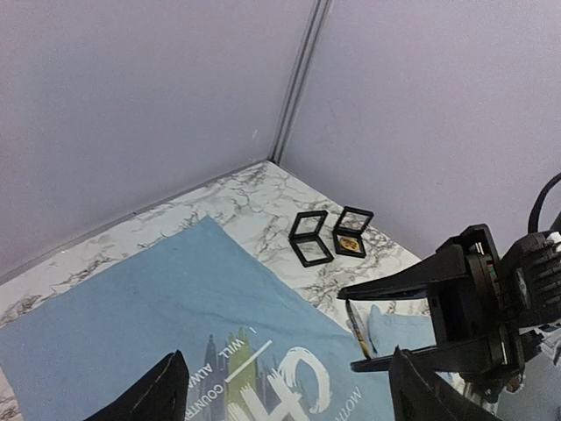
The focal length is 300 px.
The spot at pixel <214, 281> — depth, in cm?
48.2 cm
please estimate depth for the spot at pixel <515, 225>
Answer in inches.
21.6 in
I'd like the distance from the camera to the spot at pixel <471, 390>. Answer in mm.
412 mm
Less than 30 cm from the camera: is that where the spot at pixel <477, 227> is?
Yes
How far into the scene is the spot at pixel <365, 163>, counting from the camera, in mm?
745 mm
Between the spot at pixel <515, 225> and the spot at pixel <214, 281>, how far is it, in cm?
66.8 cm
